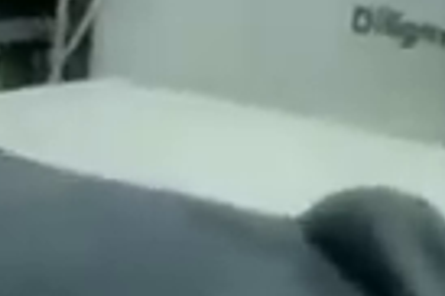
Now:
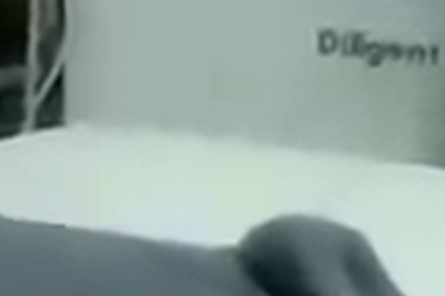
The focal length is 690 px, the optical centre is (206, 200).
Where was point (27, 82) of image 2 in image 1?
[56, 35]
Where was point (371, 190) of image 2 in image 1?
[419, 173]
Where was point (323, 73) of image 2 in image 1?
[356, 50]
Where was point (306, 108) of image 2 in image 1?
[337, 84]
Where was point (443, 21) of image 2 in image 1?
out of view
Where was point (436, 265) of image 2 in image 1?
out of view
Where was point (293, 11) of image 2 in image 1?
out of view
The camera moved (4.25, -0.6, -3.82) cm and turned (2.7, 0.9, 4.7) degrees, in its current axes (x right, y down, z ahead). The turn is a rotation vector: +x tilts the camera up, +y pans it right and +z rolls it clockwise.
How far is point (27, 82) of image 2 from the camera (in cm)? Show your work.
Match in image 1: (56, 35)
Lens distortion: too large to triangulate
Estimated depth ≈ 297.9 cm
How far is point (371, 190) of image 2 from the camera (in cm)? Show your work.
Match in image 1: (419, 173)
Lens distortion: too large to triangulate
Estimated depth ≈ 97.0 cm
